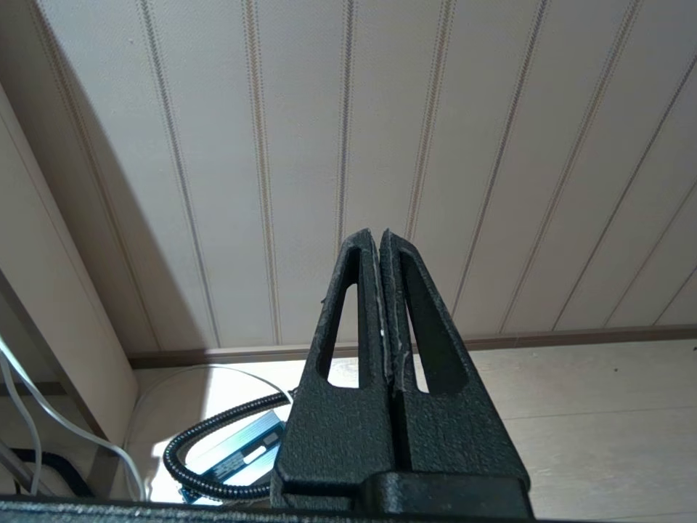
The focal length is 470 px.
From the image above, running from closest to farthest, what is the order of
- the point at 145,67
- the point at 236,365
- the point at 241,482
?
the point at 145,67 → the point at 241,482 → the point at 236,365

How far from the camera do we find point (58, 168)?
692mm

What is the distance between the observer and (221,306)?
93.7 centimetres

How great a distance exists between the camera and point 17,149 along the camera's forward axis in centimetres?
61.0

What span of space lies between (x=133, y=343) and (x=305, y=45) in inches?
29.00

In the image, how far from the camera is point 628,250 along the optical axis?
897 millimetres

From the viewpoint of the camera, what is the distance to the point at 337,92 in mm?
656

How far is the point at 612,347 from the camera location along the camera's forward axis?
41.92 inches

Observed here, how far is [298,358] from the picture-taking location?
1053mm

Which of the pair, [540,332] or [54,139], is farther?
[540,332]

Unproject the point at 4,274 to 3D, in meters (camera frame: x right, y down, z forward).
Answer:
(-0.429, 0.016, 0.552)

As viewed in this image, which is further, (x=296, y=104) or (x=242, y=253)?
(x=242, y=253)

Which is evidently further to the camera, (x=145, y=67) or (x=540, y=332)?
(x=540, y=332)

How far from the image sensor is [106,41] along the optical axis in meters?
0.580

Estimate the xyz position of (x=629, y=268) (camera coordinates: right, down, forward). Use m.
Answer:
(0.556, 0.014, 0.932)

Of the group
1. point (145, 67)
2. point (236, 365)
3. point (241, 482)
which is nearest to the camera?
point (145, 67)

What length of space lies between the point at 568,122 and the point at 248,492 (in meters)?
0.788

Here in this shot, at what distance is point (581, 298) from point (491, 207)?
1.131 ft

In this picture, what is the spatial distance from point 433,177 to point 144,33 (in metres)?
0.467

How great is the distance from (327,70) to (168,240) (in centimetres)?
40.7

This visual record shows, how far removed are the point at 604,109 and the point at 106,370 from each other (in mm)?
955

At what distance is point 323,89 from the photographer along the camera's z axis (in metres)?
0.651

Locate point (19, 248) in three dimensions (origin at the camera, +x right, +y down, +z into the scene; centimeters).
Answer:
(-44.0, -1.8, 59.5)
